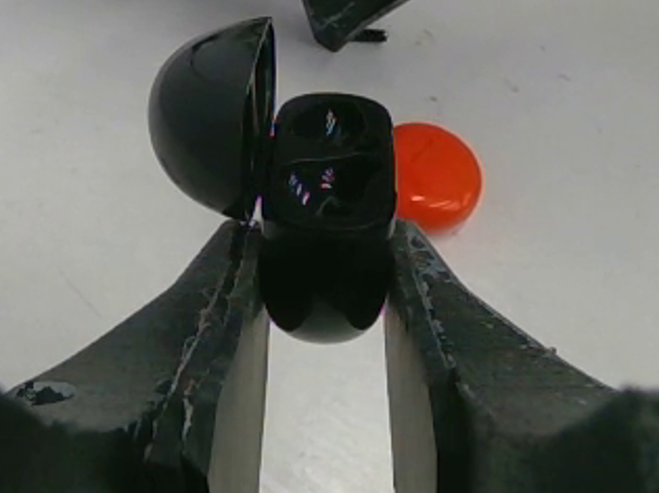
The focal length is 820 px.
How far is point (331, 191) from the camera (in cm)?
12.7
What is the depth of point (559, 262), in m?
0.338
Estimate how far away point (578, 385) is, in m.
0.077
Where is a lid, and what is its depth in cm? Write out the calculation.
Location: (212, 97)
Opposite edges: (211, 34), (211, 207)
Size in the image = 207 - 34 = 173 px
Physical size ≈ 2.9 cm
Distance = focal length · physical size / size in the image = 820 · 2.9 / 173 = 13.7 cm
